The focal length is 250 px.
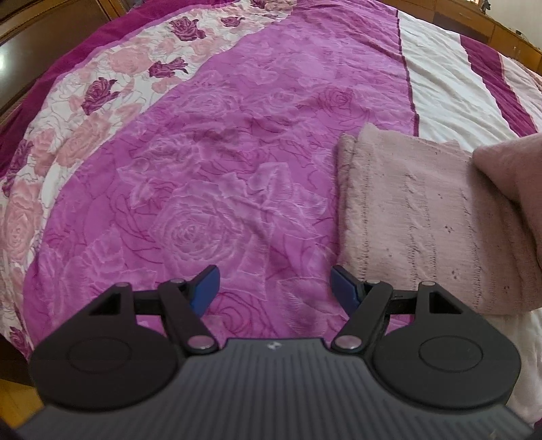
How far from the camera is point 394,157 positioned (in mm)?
276

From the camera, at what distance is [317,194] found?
25.1 cm

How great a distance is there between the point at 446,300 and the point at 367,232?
0.123 metres

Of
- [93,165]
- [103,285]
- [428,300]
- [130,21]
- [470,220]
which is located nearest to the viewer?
[428,300]

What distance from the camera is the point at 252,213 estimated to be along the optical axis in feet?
0.752

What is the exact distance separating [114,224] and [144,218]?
36mm

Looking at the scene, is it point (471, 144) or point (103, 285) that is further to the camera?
point (471, 144)

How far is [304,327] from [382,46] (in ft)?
2.372

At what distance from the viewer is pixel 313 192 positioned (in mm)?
250

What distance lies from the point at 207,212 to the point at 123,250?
9.3cm

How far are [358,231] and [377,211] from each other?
3.8 centimetres

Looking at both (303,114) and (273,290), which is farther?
(303,114)

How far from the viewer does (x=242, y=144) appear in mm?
292

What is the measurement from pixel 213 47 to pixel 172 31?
0.156 meters

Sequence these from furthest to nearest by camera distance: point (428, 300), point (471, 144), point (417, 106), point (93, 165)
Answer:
point (417, 106)
point (471, 144)
point (93, 165)
point (428, 300)

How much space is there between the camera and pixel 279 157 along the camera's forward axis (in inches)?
10.84

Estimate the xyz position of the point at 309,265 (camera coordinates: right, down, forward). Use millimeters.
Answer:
(28, 47, 201)

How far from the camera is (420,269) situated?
182 millimetres

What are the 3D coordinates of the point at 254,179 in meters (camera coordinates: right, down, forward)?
(-0.021, -0.029, 0.255)

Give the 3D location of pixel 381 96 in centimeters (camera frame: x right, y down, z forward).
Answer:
(18.4, -19.2, 37.7)

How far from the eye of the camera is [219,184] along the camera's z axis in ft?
0.834

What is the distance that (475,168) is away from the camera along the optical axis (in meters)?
0.265

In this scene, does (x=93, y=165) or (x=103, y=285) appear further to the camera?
(x=93, y=165)
